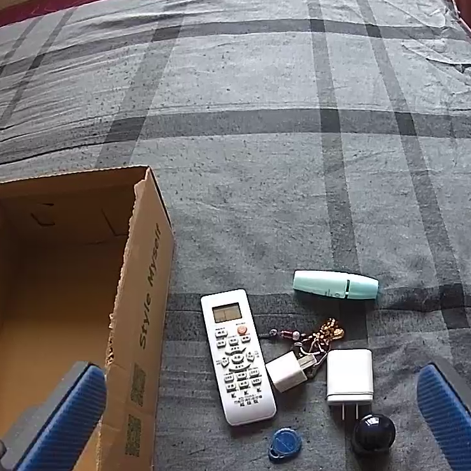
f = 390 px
Which way should the dark ball slide to get farther from the centre of the photo, right or left? Right.
If the photo were cut vertically halfway between the dark ball and the white remote, would the dark ball be on the left or right piece? Right.
